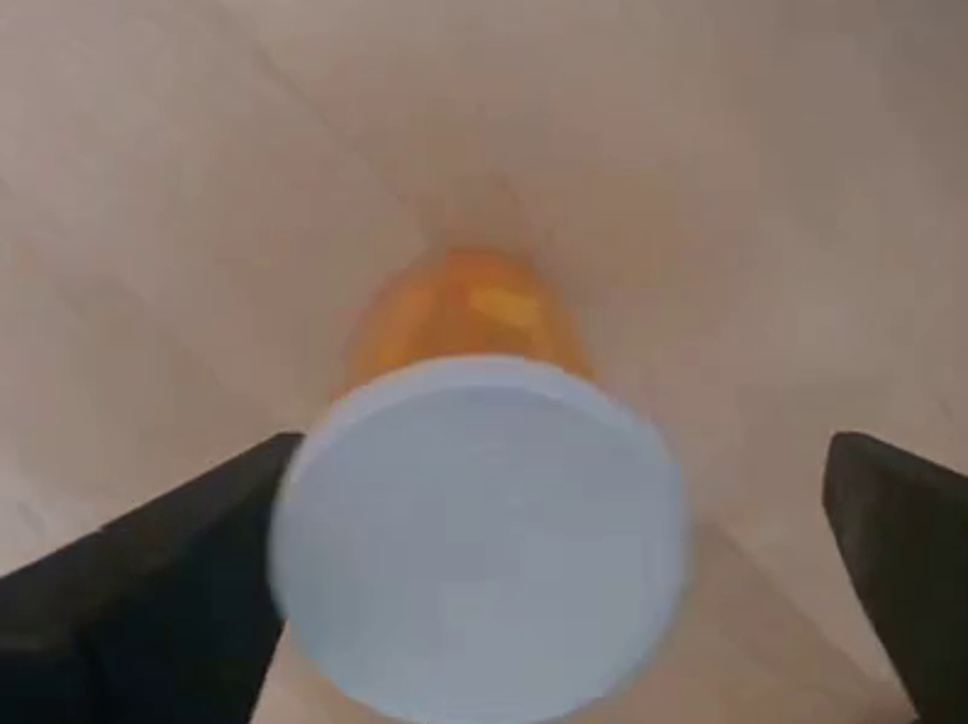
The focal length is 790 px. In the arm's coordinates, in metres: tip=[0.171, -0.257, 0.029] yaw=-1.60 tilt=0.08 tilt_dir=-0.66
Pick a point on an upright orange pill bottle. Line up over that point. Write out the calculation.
Upright orange pill bottle: at (484, 525)
Spot straight below the gripper: (557, 486)
Offset right in the picture ≈ -0.011 m
Offset up in the picture ≈ 0.009 m (measured parallel to the ground, though from here the point appears below the landing spot)
Picture right, in the arm's axes = (cos(yaw), sin(yaw)) = (cos(-1.60), sin(-1.60)) = (-0.029, -1.000)
Picture up, in the arm's axes = (-sin(yaw), cos(yaw)) = (1.000, -0.029)
Move = offset right · picture right + offset up · picture up = -0.011 · (-0.029, -1.000) + 0.009 · (1.000, -0.029) = (0.009, 0.011) m
Target = tip + move = (0.171, -0.257) + (0.009, 0.011) = (0.180, -0.246) m
Length of the move = √(0.009² + 0.011²) = 0.014 m
Lined up already (within 0.02 m)? 0.014 < 0.02, so yes
